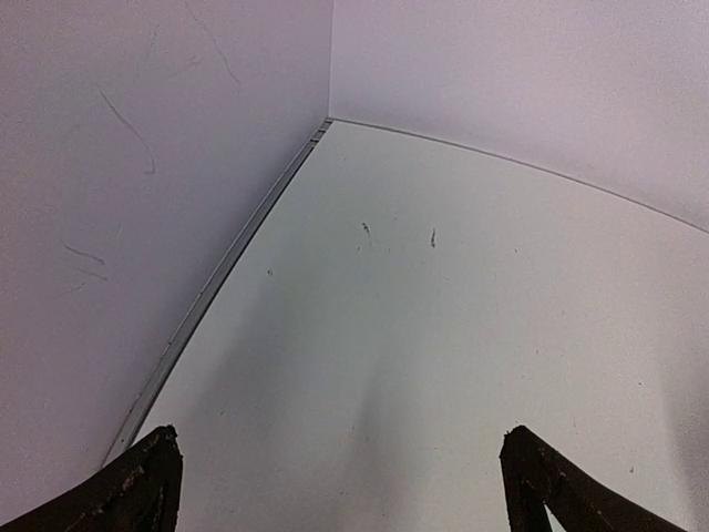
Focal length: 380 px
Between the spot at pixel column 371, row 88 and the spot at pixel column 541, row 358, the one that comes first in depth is the spot at pixel column 541, row 358.
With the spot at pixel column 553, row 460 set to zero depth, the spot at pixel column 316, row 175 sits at 0.331 m.
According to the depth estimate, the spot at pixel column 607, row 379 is 0.243 m from the camera.
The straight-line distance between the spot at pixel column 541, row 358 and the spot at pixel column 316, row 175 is 0.286 m.
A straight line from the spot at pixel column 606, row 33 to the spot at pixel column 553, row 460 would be 0.495 m long.
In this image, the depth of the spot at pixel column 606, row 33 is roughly 0.327 m.
